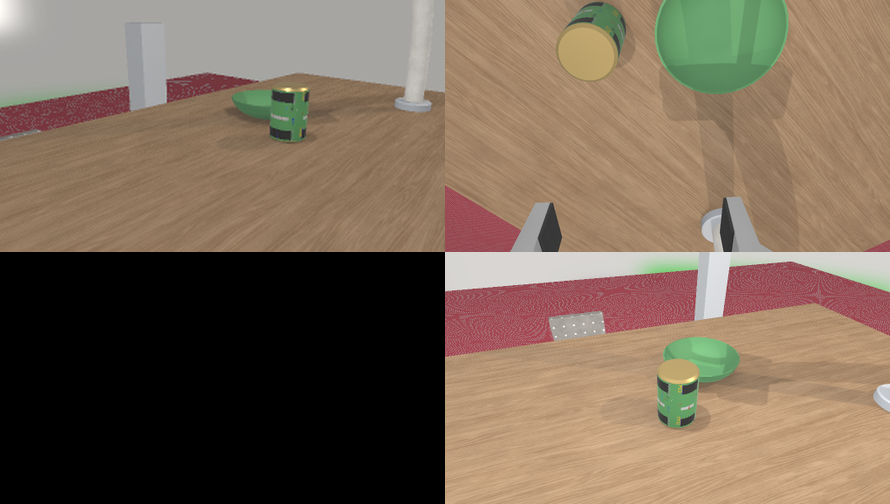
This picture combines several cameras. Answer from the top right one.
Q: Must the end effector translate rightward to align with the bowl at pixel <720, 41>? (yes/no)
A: Yes
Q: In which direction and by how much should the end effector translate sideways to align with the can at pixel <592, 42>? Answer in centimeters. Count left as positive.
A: +6.8
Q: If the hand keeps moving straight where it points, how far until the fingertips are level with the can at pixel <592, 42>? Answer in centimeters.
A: 29.0
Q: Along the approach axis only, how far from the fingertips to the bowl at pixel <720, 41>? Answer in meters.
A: 0.392
